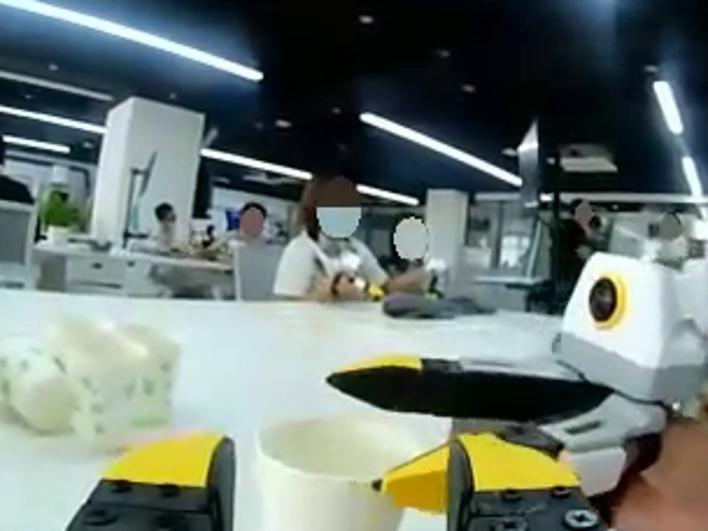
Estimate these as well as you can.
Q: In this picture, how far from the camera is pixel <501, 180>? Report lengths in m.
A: Close to 5.325 m.
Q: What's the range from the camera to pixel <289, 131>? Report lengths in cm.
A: 535.5 cm from the camera.
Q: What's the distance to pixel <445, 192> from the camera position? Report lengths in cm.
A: The depth is 542.6 cm.
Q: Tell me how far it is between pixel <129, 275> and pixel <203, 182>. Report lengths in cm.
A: Best guess: 279.6 cm.
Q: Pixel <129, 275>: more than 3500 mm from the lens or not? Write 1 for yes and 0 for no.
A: 0
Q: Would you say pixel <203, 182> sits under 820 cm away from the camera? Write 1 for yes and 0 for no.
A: 1
